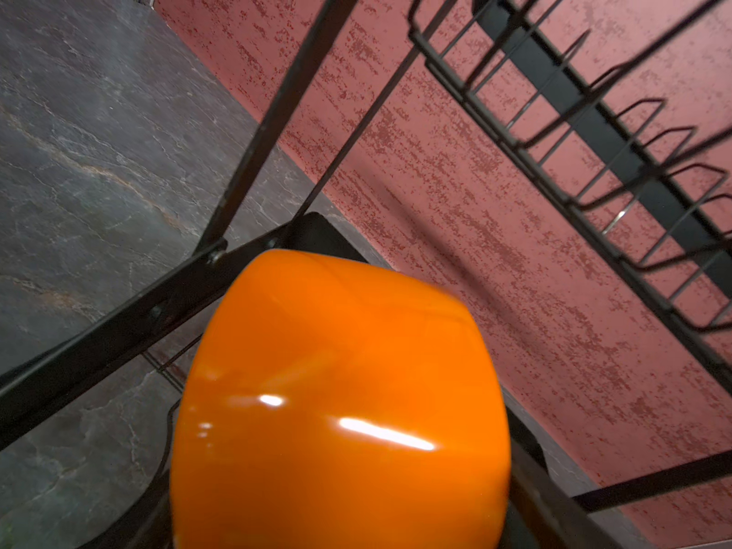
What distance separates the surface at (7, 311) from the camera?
141 mm
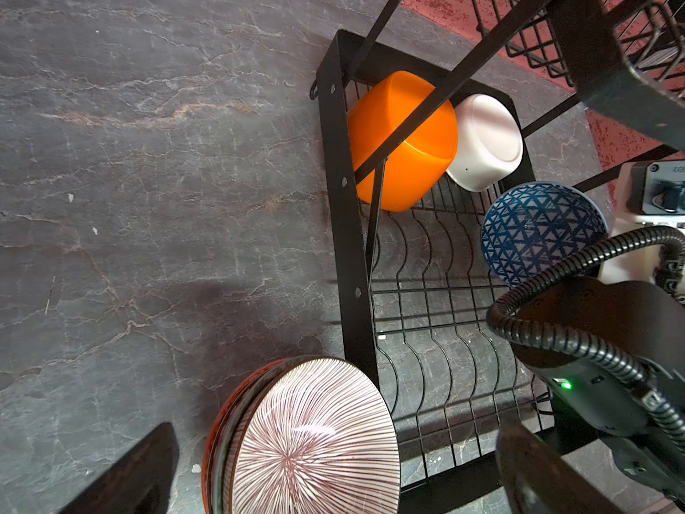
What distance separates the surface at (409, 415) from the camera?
323 mm
